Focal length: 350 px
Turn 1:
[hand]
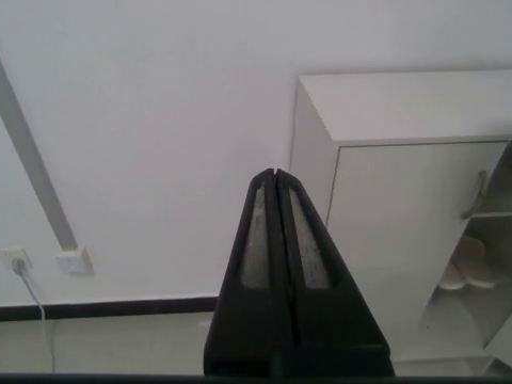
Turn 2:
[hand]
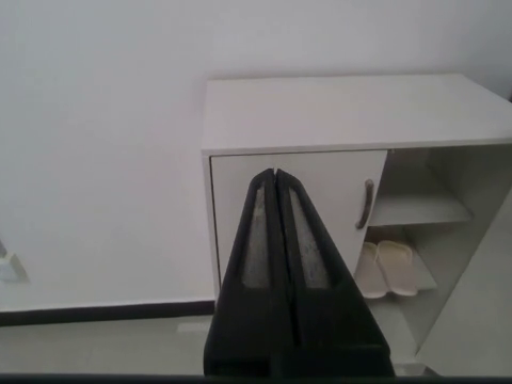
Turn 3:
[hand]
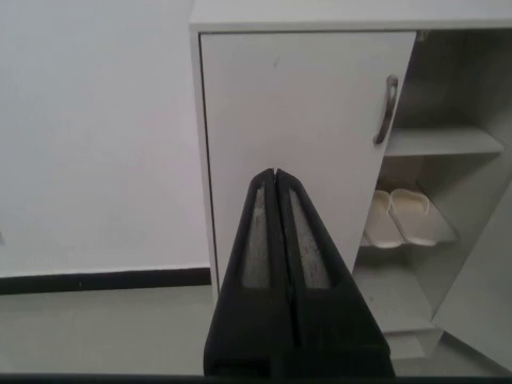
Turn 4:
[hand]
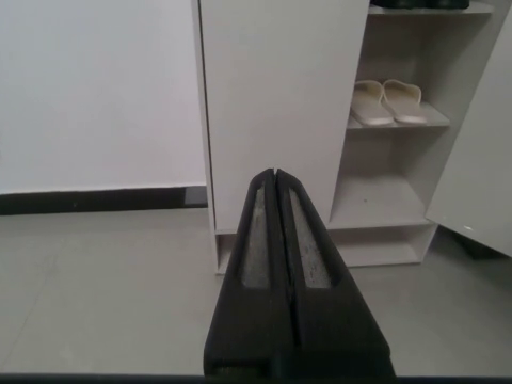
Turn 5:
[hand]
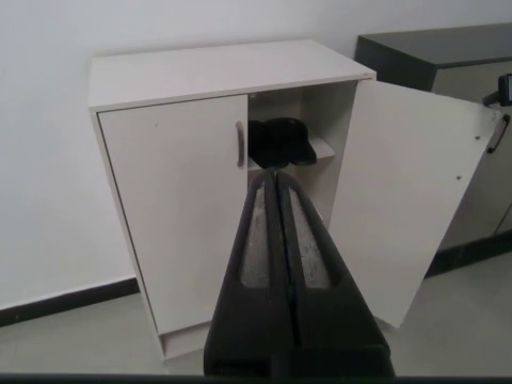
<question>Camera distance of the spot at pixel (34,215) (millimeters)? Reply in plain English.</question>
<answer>It's roughly 1024 mm from the lens.</answer>
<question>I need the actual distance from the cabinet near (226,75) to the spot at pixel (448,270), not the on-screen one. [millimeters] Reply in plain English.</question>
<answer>It comes to 1269 mm.</answer>
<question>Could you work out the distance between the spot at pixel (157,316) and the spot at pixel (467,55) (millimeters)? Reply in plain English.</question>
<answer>Close to 1072 mm.</answer>
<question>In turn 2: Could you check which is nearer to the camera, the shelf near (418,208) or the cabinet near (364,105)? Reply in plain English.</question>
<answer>Going with the cabinet.</answer>
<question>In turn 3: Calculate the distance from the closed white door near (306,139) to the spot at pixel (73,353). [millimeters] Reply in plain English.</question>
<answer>Looks like 945 mm.</answer>
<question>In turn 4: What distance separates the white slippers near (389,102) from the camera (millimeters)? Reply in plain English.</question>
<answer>About 881 mm from the camera.</answer>
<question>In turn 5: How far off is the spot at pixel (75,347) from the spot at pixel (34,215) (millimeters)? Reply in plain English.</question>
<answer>Looks like 489 mm.</answer>
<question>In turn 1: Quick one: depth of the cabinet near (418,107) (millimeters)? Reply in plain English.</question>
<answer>That's 646 mm.</answer>
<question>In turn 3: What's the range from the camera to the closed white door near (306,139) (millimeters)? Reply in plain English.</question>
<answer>It's 532 mm away.</answer>
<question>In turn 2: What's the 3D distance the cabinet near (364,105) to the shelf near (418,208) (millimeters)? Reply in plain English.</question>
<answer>Just about 308 mm.</answer>
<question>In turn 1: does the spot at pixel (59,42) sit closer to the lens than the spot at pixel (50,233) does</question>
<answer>yes</answer>
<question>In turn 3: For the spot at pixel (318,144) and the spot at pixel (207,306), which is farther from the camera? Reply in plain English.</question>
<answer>The spot at pixel (207,306) is deeper.</answer>
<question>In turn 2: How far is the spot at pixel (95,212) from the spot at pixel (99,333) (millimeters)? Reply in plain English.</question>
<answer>~519 mm</answer>
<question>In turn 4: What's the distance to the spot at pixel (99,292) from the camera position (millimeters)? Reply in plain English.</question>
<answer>911 mm, roughly.</answer>
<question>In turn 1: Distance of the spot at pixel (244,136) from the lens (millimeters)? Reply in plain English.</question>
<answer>Roughly 885 mm.</answer>
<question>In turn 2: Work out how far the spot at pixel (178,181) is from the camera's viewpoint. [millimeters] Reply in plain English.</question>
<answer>About 938 mm from the camera.</answer>
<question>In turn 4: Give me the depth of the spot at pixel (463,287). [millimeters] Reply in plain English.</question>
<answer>About 961 mm from the camera.</answer>
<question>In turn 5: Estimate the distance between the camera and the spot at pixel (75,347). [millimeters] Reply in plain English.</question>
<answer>Approximately 1171 mm.</answer>
